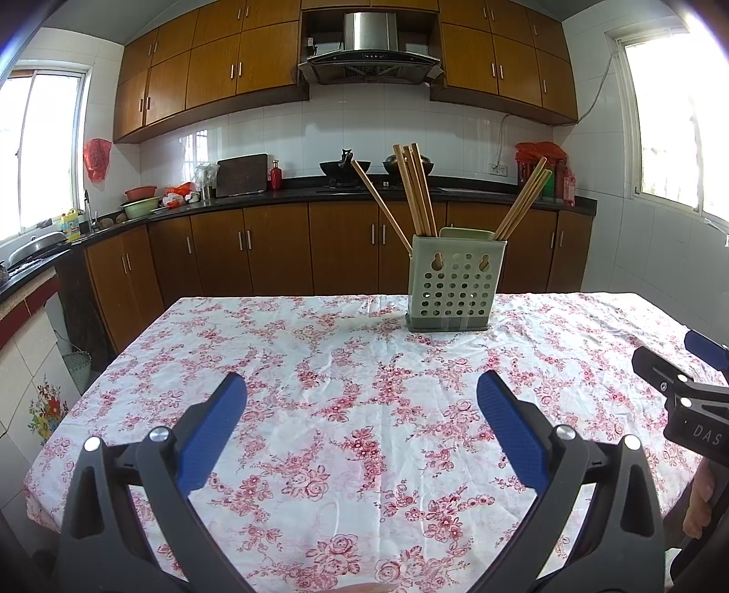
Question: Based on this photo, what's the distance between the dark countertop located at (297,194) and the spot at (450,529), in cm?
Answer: 165.6 centimetres or so.

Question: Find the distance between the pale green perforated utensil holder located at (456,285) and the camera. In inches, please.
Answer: Roughly 15.0 inches from the viewpoint.

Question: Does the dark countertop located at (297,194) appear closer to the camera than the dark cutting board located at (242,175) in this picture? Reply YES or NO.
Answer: YES

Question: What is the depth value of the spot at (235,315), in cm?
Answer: Looks like 45.6 centimetres.

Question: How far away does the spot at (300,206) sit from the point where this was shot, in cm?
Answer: Estimated at 144.6 centimetres.

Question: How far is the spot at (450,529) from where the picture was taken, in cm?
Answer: The depth is 14.7 centimetres.

